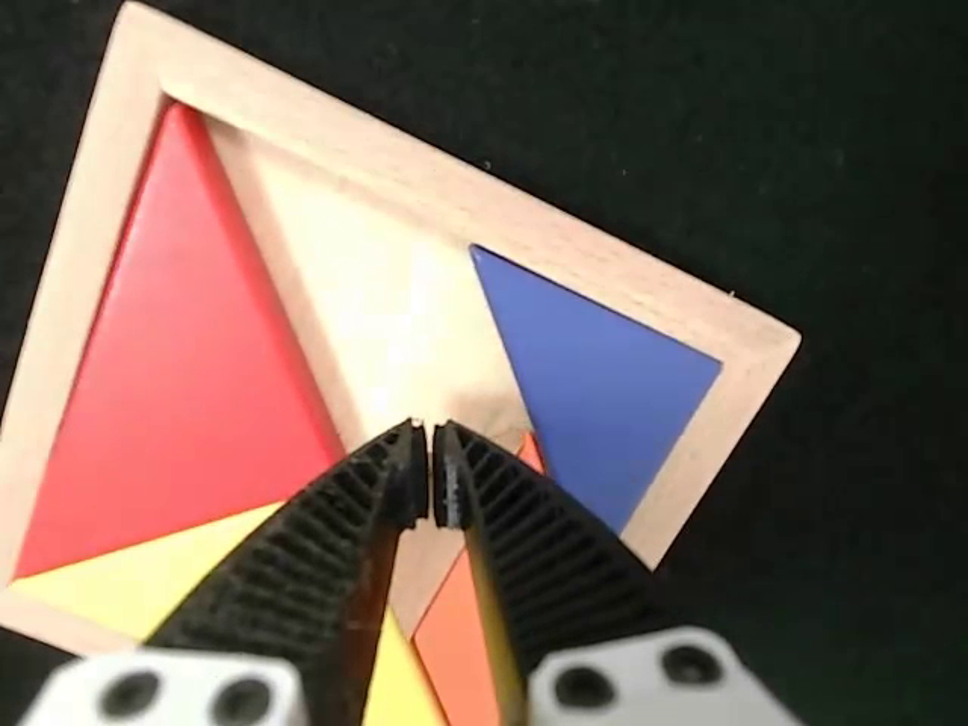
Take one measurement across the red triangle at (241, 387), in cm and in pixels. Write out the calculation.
True size ≈ 4.4 cm
Edges: (89, 338), (326, 415)
Size in the image = sqrt((326 - 89)^2 + (415 - 338)^2) = 249 px
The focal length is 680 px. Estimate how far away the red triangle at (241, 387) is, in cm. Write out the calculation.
Depth = focal length * true size / size in the image = 680 * 4.4 / 249 = 12.0 cm
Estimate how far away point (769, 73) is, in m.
0.115
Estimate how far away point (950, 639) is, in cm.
14.8
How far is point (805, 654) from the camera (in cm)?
14.9
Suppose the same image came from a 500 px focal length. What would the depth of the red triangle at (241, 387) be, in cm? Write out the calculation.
Depth = focal length * true size / size in the image = 500 * 4.4 / 249 = 8.8 cm
